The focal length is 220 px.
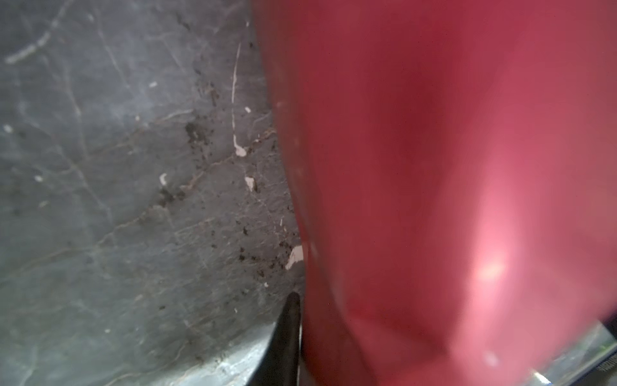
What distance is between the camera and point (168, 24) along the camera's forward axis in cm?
7.2

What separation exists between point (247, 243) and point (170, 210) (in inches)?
1.24

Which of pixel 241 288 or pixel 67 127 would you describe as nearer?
pixel 67 127

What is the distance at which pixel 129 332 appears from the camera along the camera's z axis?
0.269ft

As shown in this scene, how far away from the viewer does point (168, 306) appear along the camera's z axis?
8.5 cm

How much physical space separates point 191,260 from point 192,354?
0.039m

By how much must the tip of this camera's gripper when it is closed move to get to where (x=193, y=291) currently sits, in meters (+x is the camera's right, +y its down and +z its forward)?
(-0.046, -0.010, -0.007)

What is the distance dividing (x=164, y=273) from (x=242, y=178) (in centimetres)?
4.5

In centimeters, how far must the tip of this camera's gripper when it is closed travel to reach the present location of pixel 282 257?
2.3

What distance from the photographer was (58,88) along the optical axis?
66mm

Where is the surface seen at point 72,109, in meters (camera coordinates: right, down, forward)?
(-0.074, -0.022, 0.067)

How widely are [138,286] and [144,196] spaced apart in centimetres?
3.2

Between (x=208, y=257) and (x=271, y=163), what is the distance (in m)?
0.044

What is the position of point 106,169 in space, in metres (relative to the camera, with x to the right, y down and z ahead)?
(-0.068, -0.004, 0.072)

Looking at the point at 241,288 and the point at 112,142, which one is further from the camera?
the point at 241,288

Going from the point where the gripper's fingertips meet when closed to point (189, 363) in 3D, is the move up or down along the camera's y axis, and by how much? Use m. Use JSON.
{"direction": "down", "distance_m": 0.020}

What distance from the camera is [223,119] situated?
8.2 centimetres

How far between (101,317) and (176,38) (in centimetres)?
9.7

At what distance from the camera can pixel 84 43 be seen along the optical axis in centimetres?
6.6

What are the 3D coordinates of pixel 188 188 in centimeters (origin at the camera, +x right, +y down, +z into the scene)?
(-4.5, 0.2, 8.1)

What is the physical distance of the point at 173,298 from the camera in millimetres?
85

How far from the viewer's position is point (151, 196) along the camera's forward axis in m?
0.078

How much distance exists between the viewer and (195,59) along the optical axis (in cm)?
7.6
